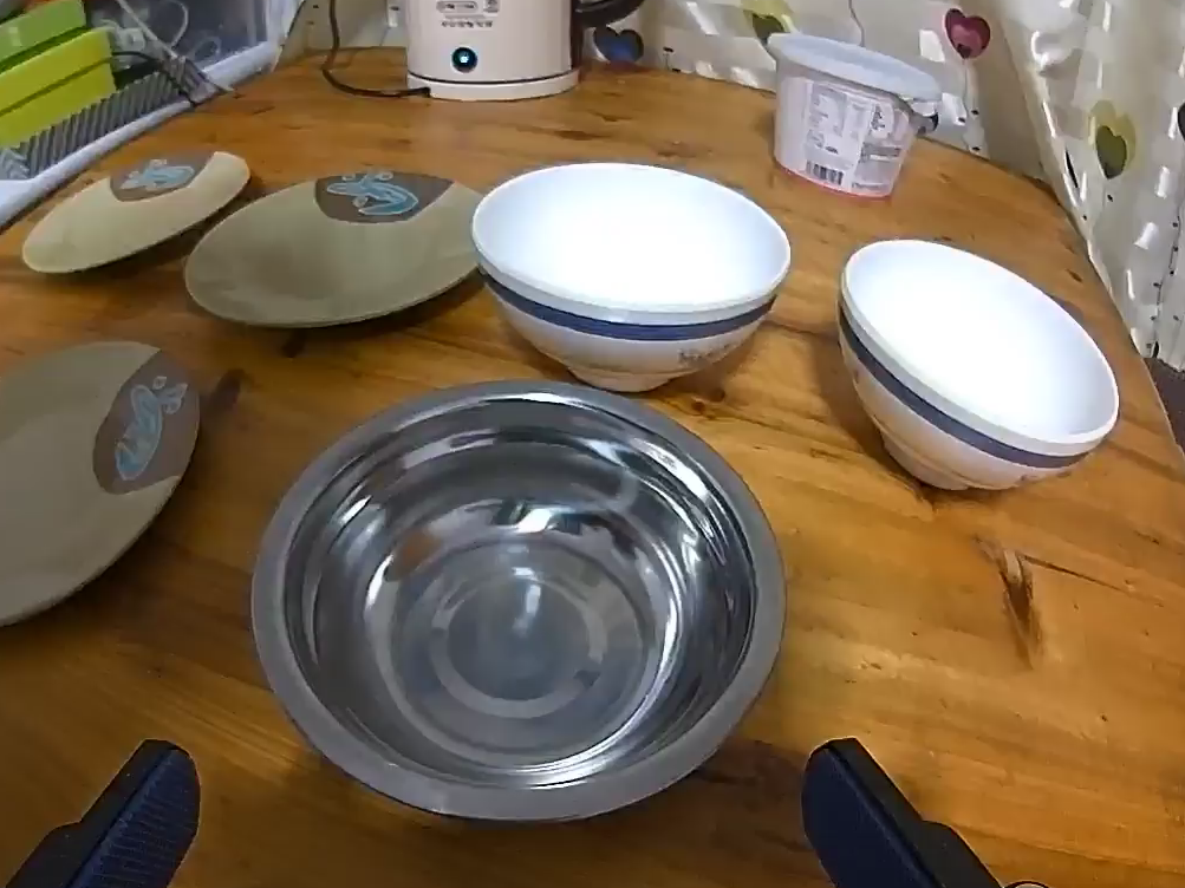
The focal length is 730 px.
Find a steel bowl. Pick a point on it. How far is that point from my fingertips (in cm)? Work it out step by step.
Where the fingertips would meet: at (502, 736), depth ≈ 12.9 cm
Steel bowl: at (522, 598), depth ≈ 20.6 cm
Forward = object depth - fingertip depth = 20.6 - 12.9 = 7.7 cm
Right of the fingertips ≈ 0.7 cm
Down from the fingertips ≈ -1.9 cm
Straight-line distance = √(forward² + right² + down²) = √(7.7² + 0.7² + (-1.9)²) = 8.0 cm
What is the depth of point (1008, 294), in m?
0.222
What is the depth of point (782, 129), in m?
0.390
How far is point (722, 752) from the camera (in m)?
0.178
